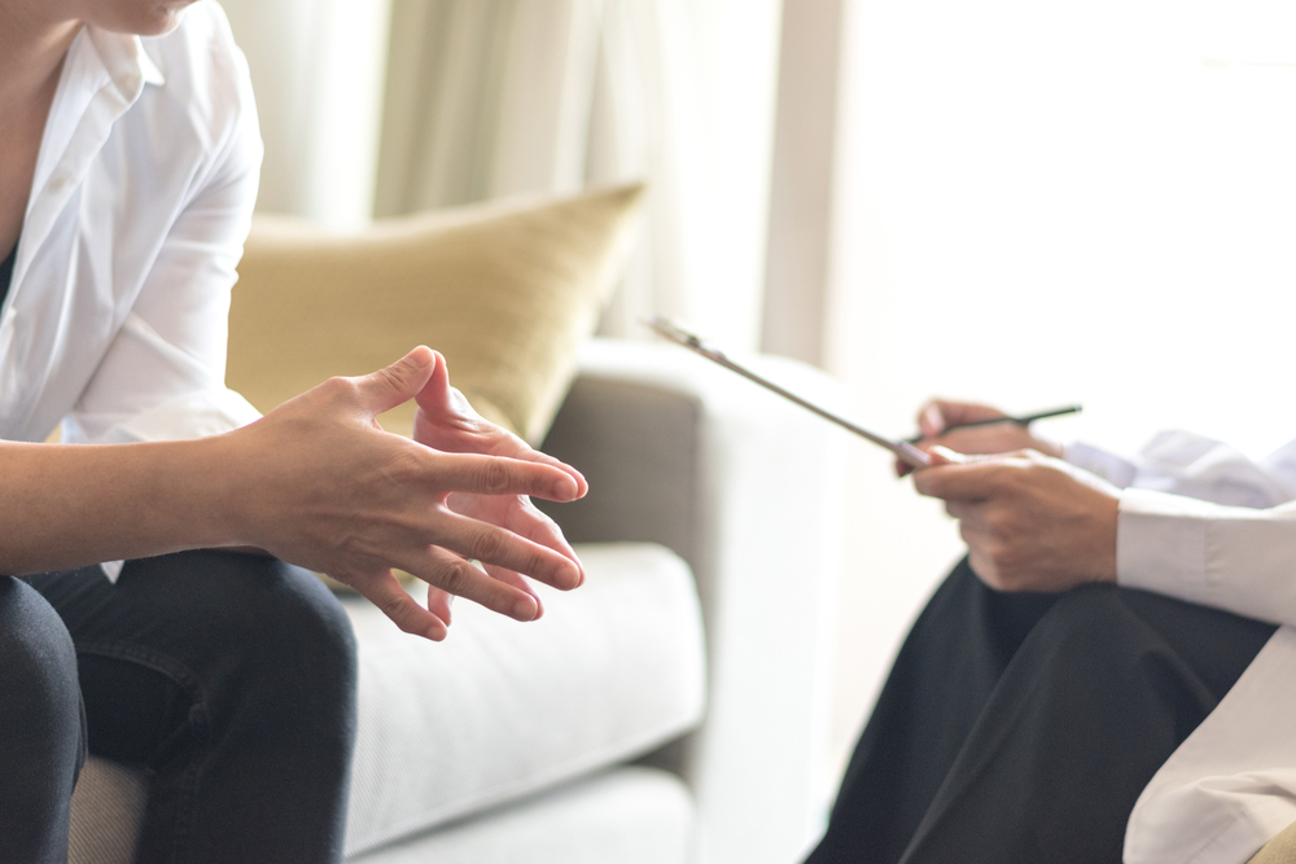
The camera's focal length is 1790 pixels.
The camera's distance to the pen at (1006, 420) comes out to 112 centimetres.
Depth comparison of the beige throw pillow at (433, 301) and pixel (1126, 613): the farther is the beige throw pillow at (433, 301).
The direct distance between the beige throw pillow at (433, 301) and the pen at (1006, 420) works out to 42 centimetres.
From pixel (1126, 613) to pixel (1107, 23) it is 69 centimetres.
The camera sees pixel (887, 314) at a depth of 163 centimetres.
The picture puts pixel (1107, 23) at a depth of 145 centimetres.
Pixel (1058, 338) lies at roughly 150 centimetres from the camera.
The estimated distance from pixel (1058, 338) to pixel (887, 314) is 18 centimetres.
